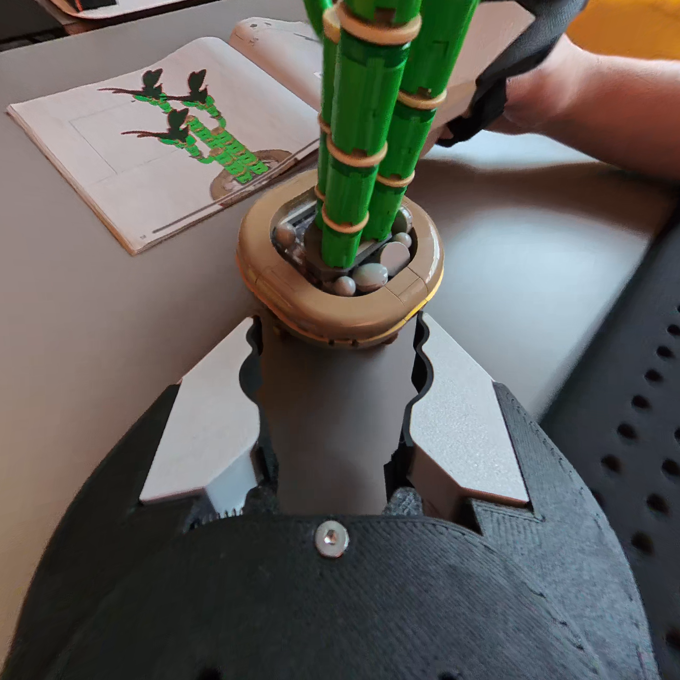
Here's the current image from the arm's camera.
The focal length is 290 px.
How far away does the spot at column 294, row 255 sit from the point where this was shot, in cm?
The distance from the camera to the spot at column 294, row 255 is 13.2 centimeters.
which is deeper the spot at column 177, row 8 or the spot at column 436, row 267
Of the pair the spot at column 177, row 8 and the spot at column 436, row 267, the one farther out is the spot at column 177, row 8.
If you measured from the camera, would the spot at column 183, row 433 or the spot at column 381, row 336 be closer?
For the spot at column 183, row 433 versus the spot at column 381, row 336, closer to the camera is the spot at column 183, row 433.
Is the spot at column 196, row 389 at a shallower depth than the spot at column 583, row 62? Yes or no?
yes
What is the distance between the spot at column 294, row 255 and the spot at column 177, row 8, measured point to point, in cm?
Measured point to point, the spot at column 294, row 255 and the spot at column 177, row 8 are 39.9 centimeters apart.
